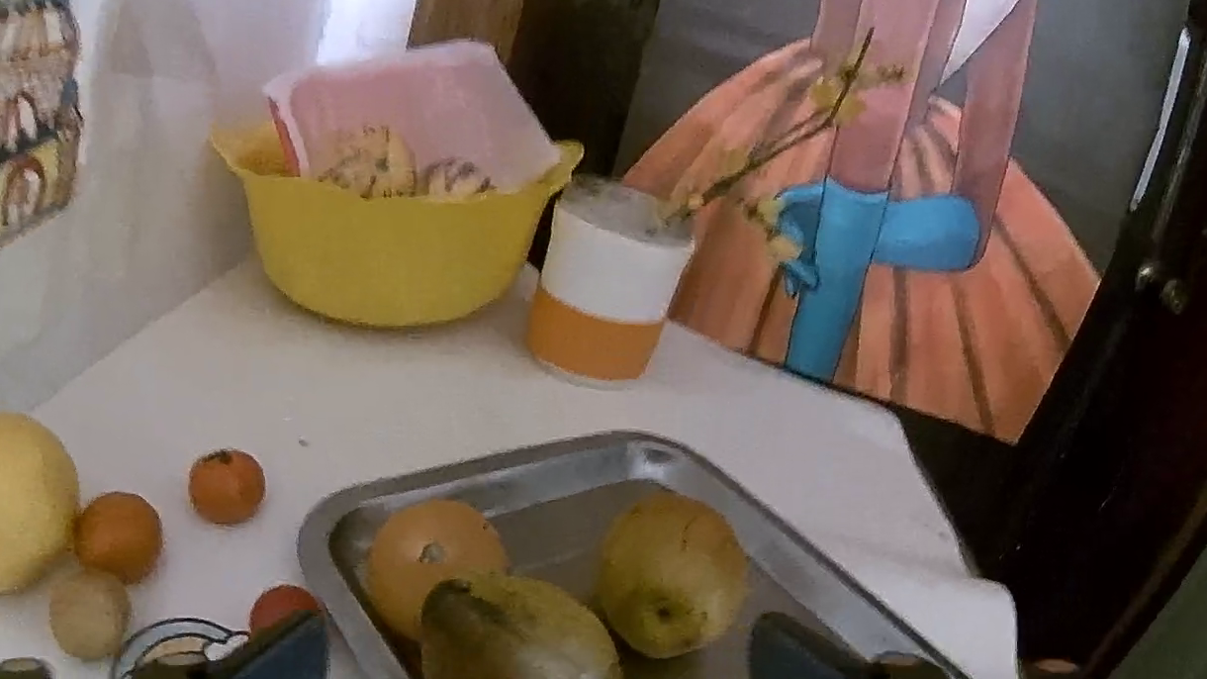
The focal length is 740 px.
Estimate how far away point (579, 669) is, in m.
0.18
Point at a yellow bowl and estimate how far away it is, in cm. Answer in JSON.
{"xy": [395, 248], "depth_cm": 35.7}
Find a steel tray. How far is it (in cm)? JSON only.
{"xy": [632, 451], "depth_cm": 35.1}
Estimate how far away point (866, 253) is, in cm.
70.9
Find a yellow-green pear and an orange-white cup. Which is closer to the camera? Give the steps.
Yellow-green pear: pixel (672, 562), depth ≈ 23.5 cm
Orange-white cup: pixel (612, 298), depth ≈ 39.6 cm
Compare the depths: 23.5 < 39.6
Closer to the camera: yellow-green pear
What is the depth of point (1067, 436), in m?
0.77
